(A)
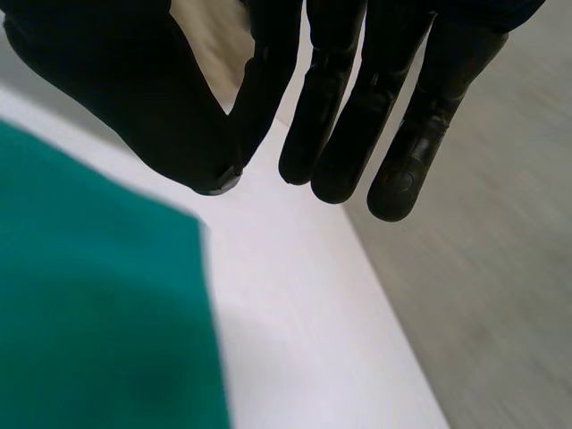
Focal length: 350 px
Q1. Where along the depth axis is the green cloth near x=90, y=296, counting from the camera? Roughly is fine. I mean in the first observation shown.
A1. It's roughly 9 inches from the lens.

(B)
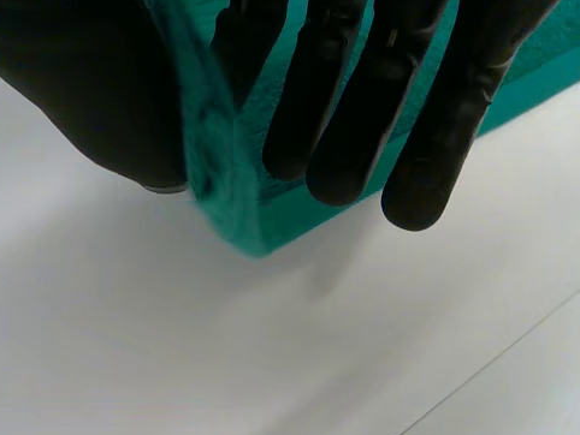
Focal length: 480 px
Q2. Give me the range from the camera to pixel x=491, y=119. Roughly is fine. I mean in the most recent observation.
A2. The depth is 10 inches.

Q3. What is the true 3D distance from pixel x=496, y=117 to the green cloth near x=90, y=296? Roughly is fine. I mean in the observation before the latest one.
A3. Looks like 28 inches.

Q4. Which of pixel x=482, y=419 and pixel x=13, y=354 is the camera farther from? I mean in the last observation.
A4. I think pixel x=482, y=419.

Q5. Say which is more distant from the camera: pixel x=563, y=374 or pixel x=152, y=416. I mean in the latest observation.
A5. Farther: pixel x=563, y=374

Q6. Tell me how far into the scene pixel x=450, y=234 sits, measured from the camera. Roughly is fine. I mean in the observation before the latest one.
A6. About 25 inches.

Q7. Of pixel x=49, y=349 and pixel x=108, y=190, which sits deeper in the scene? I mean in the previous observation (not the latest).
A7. Pixel x=108, y=190 lies farther out.

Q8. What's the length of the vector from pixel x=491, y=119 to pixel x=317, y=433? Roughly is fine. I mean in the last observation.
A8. Around 7 inches.

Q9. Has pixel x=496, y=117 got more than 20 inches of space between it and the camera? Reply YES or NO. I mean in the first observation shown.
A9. YES

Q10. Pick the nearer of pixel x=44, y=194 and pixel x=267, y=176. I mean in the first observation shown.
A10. Pixel x=44, y=194 is in front.

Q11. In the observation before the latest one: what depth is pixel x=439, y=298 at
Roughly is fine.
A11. I'd estimate 24 inches.

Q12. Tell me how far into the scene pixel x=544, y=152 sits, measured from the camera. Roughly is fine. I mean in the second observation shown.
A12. Roughly 10 inches from the viewpoint.

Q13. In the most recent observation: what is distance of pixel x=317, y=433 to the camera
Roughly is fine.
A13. I'd estimate 8 inches.

